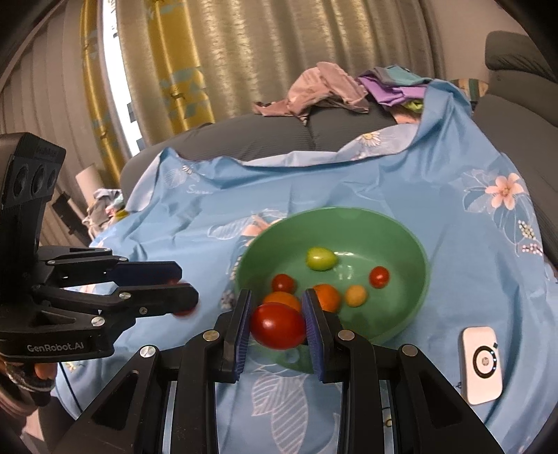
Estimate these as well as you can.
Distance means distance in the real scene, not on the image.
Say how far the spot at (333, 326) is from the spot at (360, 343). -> About 1.7 centimetres
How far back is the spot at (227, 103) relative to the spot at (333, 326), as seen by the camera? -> About 80.7 centimetres
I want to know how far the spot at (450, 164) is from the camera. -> About 41.8 centimetres
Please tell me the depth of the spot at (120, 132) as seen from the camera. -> About 84.5 centimetres
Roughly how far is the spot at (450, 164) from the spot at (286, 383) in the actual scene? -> About 62.5 centimetres
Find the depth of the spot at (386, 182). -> About 45.8 centimetres
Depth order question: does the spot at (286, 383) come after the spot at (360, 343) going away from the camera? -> Yes
